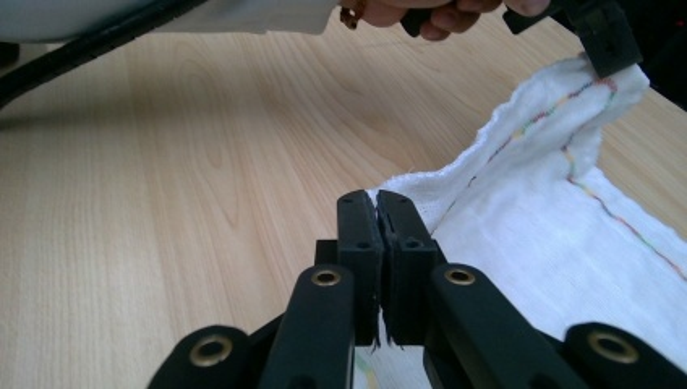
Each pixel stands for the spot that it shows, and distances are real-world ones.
Distance from pixel (91, 125) to pixel (516, 21)?
=> The estimated distance from pixel (91, 125) to pixel (516, 21) is 28.8 centimetres.
Which one is more in the foreground, pixel (39, 277) or pixel (516, 21)?
=> For pixel (39, 277) versus pixel (516, 21), closer to the camera is pixel (39, 277).
Depth to pixel (392, 70), please.
=> Measured from the camera, pixel (392, 70) is 33.6 centimetres away.
does pixel (125, 151) sit closer to the lens than pixel (277, 117) does
(yes/no)
=> Yes
Looking at this photo, what's the depth of pixel (637, 219)?
=> From the viewpoint of this photo, pixel (637, 219) is 25.5 centimetres away.
Not the pixel distance, the real one: how far is pixel (125, 151) from pixel (39, 277)?
=> The 3D distance between pixel (125, 151) and pixel (39, 277) comes to 8.9 centimetres.
How far does pixel (91, 125) lie from the point of view of this shot?
=> The picture puts pixel (91, 125) at a depth of 23.9 centimetres.
How far would I have to move to get from pixel (277, 117) to pixel (637, 219) in a straight line?
=> In the real scene, pixel (277, 117) and pixel (637, 219) are separated by 27.7 centimetres, point to point.
